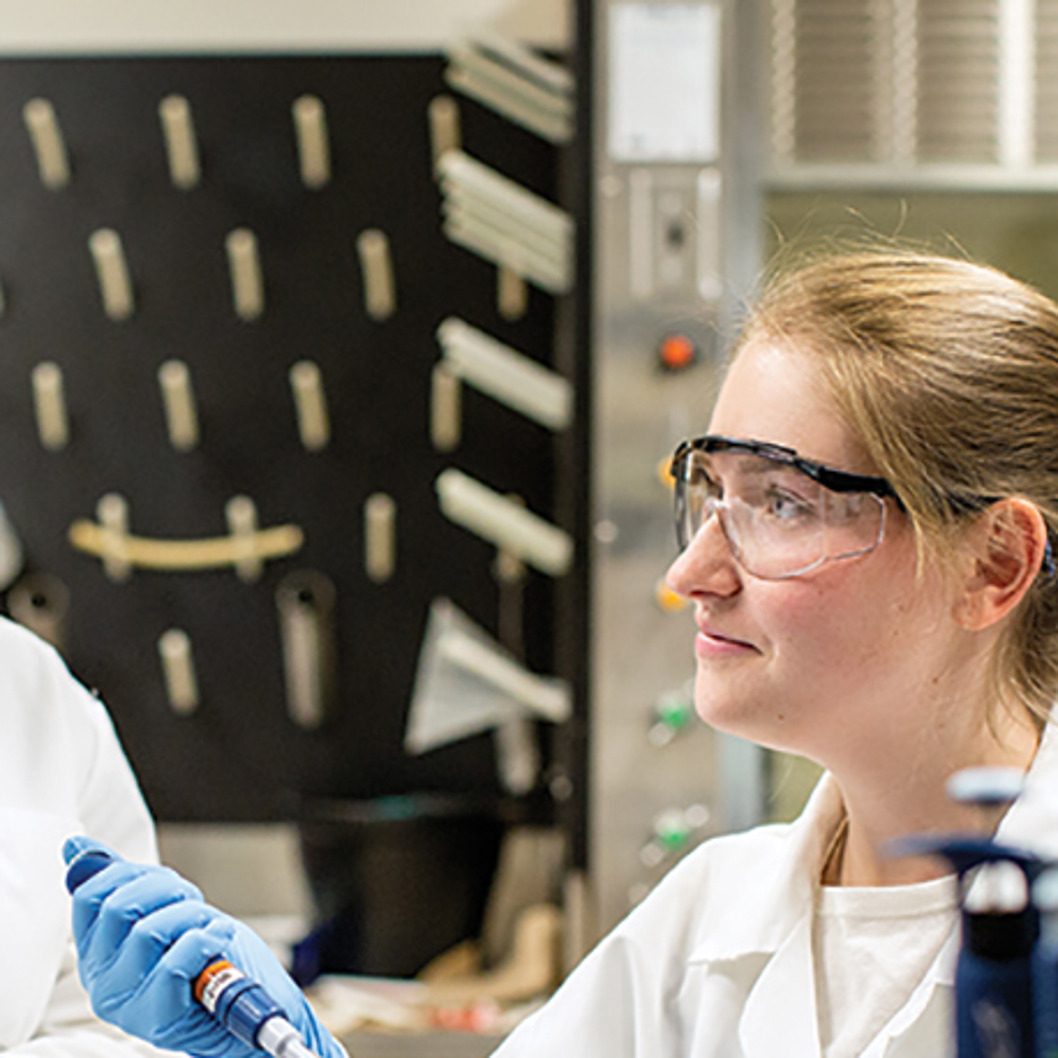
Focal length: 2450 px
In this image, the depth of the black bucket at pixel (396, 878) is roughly 2.07 m.
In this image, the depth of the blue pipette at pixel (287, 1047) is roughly 0.98 m.
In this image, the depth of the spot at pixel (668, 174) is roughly 2.04 m.
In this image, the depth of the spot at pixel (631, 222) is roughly 2.04 m.
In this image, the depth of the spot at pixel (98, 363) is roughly 2.30 m.
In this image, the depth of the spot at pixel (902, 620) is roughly 1.12 m.
